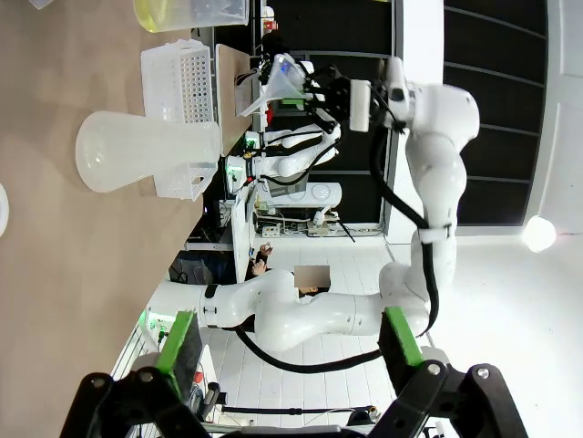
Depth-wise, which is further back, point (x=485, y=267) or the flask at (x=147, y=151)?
Point (x=485, y=267) is the more distant one.
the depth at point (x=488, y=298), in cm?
Approximately 370.1 cm.
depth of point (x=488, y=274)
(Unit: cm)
Roughly 415.9 cm from the viewpoint.
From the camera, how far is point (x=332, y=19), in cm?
Somewhere near 359.4 cm.
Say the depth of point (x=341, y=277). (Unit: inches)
That's 167.6 in.
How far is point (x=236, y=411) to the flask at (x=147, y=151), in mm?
Around 1375 mm.
